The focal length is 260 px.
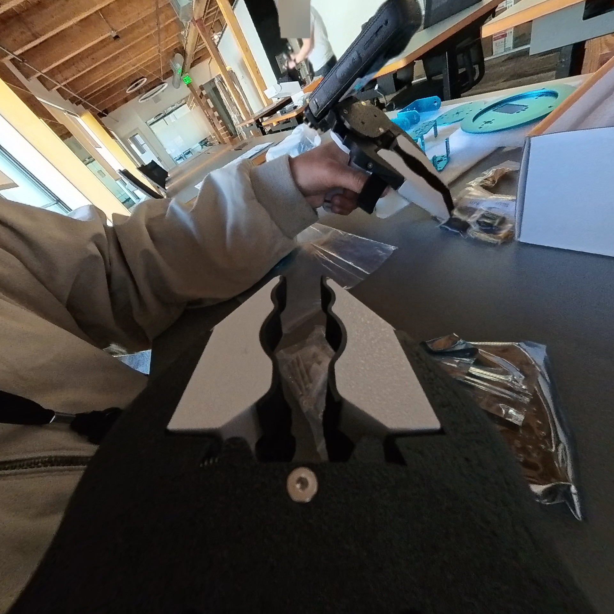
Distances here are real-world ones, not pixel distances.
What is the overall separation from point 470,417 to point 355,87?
0.312 m

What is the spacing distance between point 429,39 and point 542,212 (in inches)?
70.29

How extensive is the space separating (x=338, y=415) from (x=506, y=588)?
0.041 metres

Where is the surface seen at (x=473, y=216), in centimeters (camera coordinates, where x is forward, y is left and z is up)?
(26.6, -17.3, 9.4)

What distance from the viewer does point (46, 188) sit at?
3.716 metres

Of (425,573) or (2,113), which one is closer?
(425,573)

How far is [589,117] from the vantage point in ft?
0.605

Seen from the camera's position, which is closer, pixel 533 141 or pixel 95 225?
pixel 533 141

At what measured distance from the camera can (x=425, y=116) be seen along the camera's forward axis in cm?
54.2

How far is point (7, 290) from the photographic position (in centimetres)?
25.5

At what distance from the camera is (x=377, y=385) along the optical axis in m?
0.074

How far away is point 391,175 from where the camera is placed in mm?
256

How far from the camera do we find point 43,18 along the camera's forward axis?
12.162ft

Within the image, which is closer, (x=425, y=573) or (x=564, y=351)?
(x=425, y=573)

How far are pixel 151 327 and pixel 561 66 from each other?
1.780 metres

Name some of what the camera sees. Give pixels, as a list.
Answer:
- empty clear bag (345, 252)

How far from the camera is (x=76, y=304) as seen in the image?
315mm

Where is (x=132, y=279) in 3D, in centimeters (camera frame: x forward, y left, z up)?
(34.6, 23.4, 3.7)
